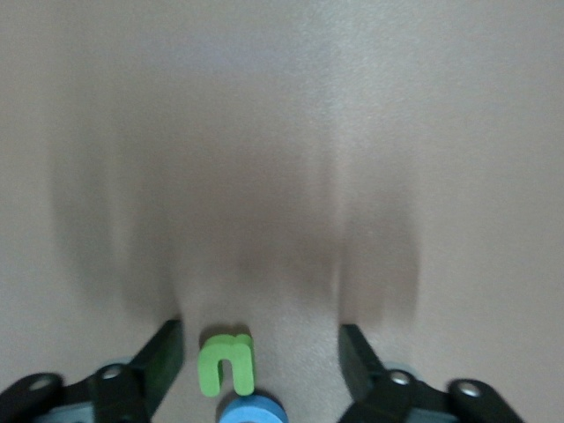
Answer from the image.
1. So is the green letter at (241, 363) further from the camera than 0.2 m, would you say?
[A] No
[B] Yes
[A] No
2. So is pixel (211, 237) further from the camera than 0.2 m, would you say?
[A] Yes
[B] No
[B] No
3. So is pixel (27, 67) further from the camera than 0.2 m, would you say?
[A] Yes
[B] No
[B] No
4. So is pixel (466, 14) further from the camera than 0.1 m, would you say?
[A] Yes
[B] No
[A] Yes
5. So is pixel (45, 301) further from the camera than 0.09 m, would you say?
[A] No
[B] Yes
[B] Yes
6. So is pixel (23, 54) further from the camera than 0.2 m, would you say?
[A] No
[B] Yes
[A] No
